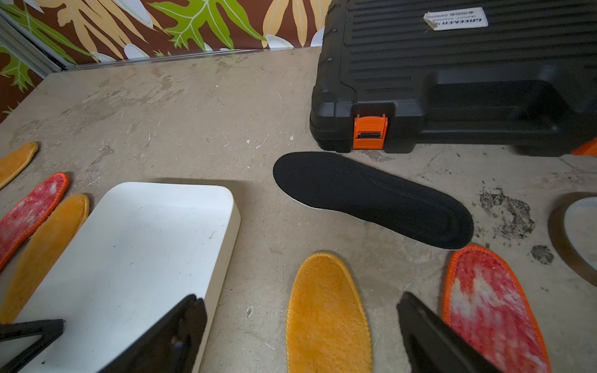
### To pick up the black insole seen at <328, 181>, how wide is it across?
2.5 inches

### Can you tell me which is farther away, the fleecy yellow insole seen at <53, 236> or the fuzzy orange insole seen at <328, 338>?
the fleecy yellow insole

